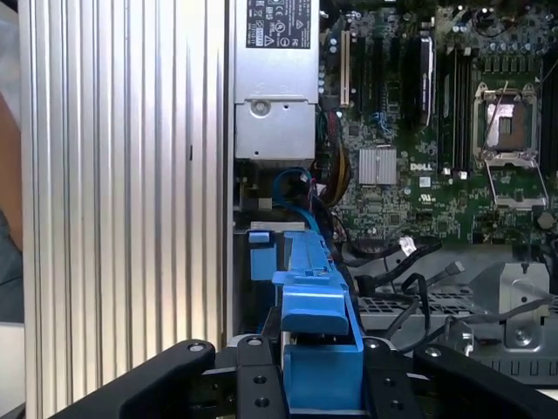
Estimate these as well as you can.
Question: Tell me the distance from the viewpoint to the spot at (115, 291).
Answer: about 0.448 metres

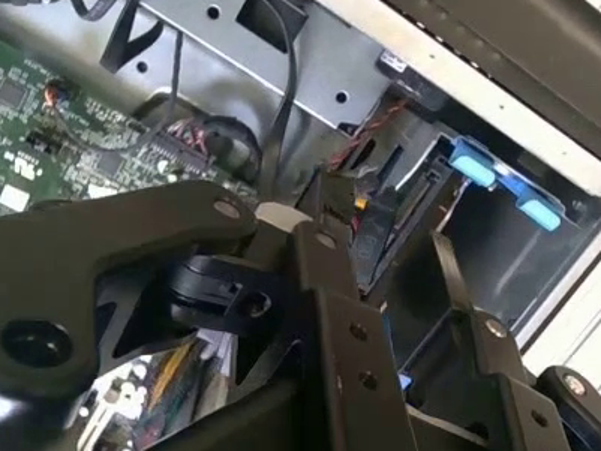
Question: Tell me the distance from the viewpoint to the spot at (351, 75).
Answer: about 0.251 metres

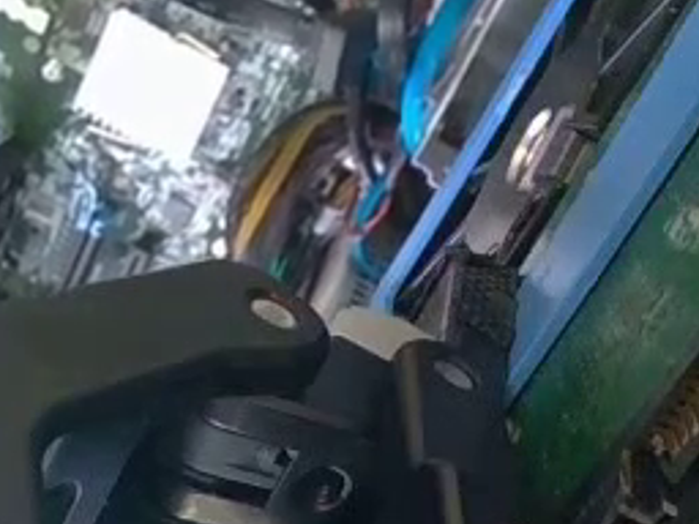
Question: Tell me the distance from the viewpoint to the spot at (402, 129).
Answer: about 0.329 metres

